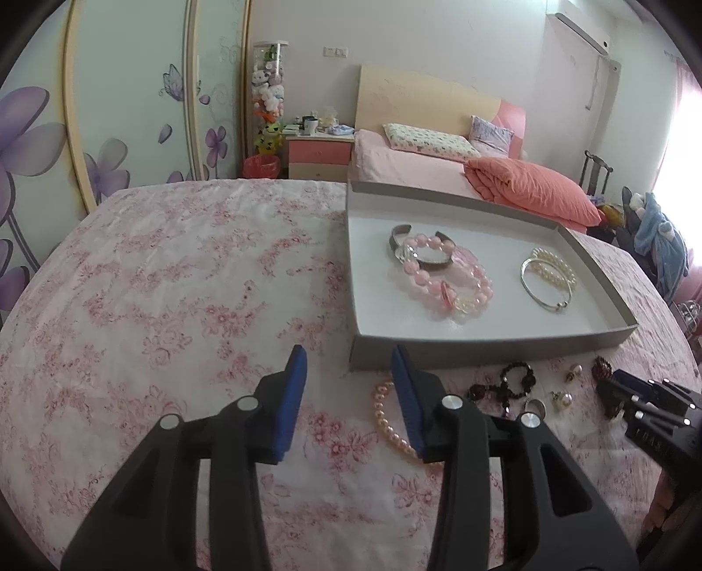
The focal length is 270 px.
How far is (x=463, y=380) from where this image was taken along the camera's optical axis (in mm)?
159

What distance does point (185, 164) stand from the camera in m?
1.102

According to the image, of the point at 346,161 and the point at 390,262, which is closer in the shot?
the point at 390,262

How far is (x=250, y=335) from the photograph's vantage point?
16.8 centimetres

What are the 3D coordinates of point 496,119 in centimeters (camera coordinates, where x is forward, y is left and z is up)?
(170.4, -123.0, 140.7)

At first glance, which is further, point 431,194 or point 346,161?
point 346,161

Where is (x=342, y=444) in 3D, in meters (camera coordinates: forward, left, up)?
(0.125, 0.004, -0.083)

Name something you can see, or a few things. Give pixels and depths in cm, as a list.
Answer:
- tray [492,347]: 14.5 cm

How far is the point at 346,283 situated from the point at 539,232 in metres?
0.306

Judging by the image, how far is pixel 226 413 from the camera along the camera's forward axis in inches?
2.74

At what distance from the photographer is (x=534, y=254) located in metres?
0.271

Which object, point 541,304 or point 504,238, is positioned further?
point 504,238

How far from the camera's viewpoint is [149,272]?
196 millimetres

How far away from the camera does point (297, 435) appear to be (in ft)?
0.412

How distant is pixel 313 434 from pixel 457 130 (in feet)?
7.638

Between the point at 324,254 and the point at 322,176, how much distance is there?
1.762 metres

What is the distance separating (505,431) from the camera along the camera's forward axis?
0.214 feet

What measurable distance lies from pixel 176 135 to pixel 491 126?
2.166 meters
